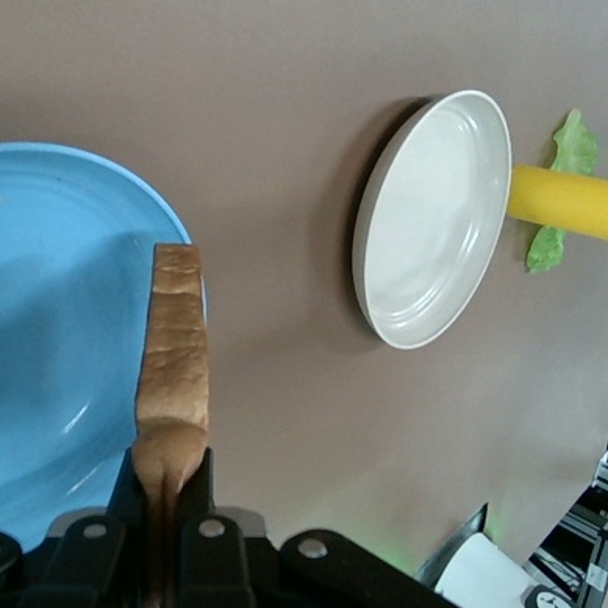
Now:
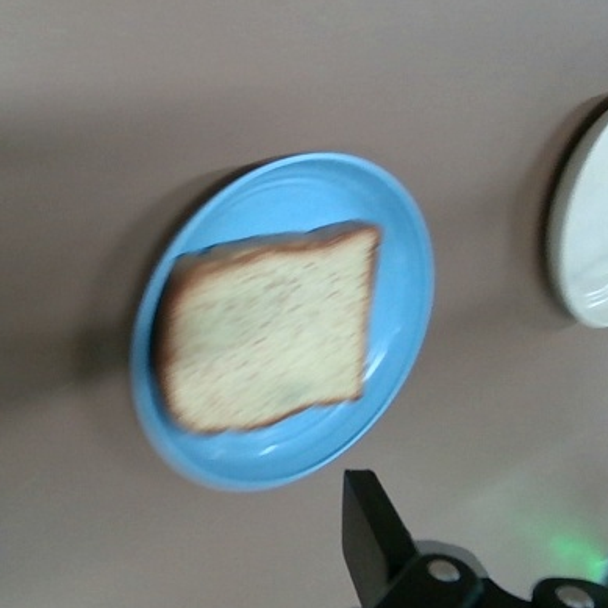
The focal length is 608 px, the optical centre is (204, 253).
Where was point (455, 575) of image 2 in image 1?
on the gripper
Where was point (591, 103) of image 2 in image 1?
[395, 107]
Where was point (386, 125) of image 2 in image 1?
[154, 108]
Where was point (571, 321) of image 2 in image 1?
[377, 342]
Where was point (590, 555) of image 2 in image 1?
hidden
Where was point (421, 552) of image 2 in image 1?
on the gripper
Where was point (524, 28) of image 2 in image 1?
[323, 12]
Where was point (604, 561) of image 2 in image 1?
hidden
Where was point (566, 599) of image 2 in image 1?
on the gripper
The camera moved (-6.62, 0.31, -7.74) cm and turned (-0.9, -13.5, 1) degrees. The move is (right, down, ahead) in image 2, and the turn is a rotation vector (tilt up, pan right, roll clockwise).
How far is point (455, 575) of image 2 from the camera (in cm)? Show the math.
In image 1: it moves with the camera, so can't triangulate
Depth by eye ≈ 10.1 cm
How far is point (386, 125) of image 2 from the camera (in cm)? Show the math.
In image 1: (154, 108)
Lens distortion: small
Without the rotation = (154, 108) rotated by (0.9, 13.5, -1) degrees = (296, 96)
Disparity in x = 296 - 386 = -90 px
Pixels from centre = 296 - 204 = 92 px
Depth = (focal length * move right - pixels from centre * move ahead) / disparity = (608 * (-6.62) - 92 * (-7.74)) / (-90) = (-4024.96 - (-712.08)) / (-90) = -3312.88 / (-90) = 36.8 cm
